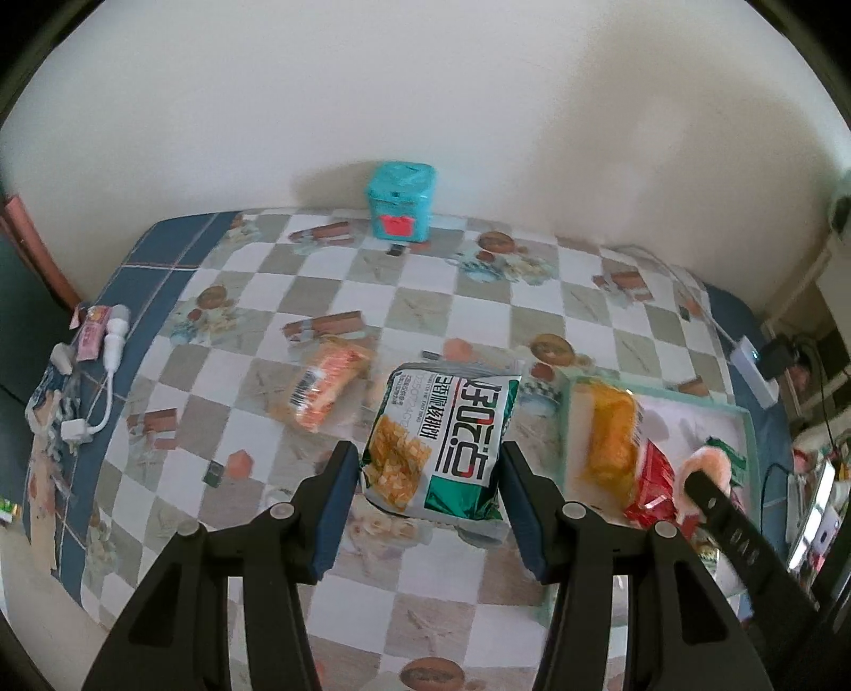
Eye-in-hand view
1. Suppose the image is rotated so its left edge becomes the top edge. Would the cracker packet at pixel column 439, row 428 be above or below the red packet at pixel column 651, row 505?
Above.
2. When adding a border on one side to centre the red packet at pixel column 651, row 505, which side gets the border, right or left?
Right.
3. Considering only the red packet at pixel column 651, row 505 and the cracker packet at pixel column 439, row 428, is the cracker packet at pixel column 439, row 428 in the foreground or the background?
The foreground.
